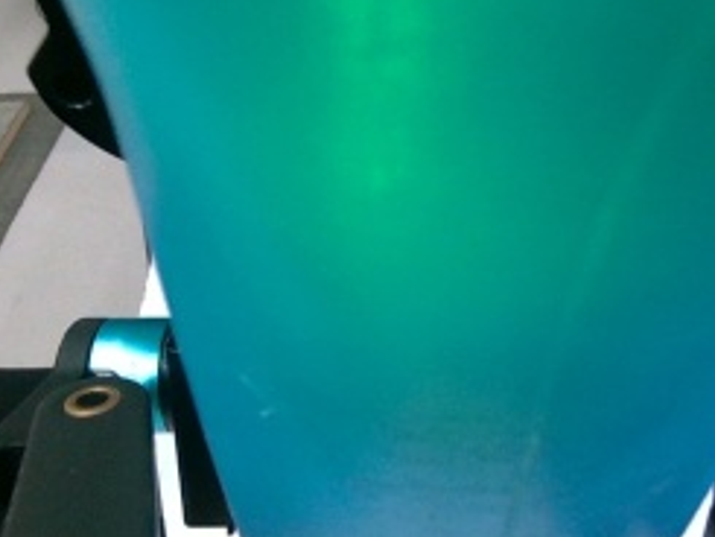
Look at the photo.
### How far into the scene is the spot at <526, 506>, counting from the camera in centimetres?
approximately 6.4 centimetres

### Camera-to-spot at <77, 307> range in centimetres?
approximately 126.7 centimetres

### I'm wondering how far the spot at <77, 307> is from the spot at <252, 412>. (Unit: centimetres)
approximately 132.9 centimetres

